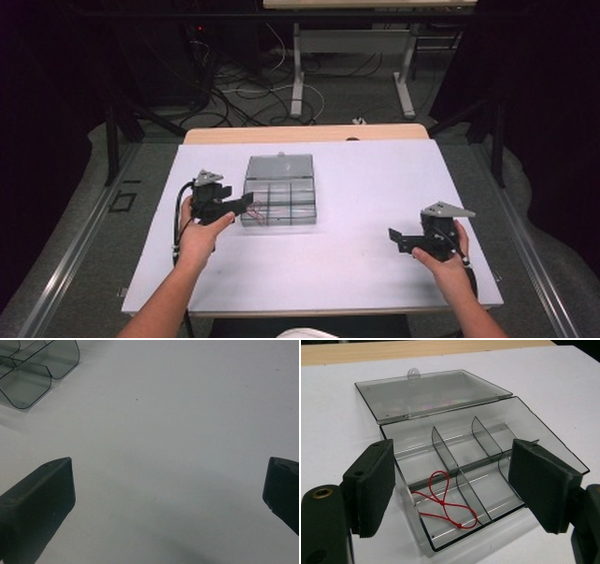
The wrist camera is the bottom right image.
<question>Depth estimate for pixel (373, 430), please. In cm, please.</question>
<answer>Estimated at 24.3 cm.</answer>
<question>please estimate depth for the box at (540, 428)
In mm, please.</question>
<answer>Its depth is about 246 mm.</answer>
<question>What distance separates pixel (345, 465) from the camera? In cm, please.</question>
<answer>It's 20.7 cm away.</answer>
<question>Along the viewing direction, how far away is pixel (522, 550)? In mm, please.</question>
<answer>I'd say 195 mm.</answer>
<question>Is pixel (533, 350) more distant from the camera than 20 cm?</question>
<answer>yes</answer>
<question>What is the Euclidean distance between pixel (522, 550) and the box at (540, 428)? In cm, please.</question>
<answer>They're about 13.8 cm apart.</answer>
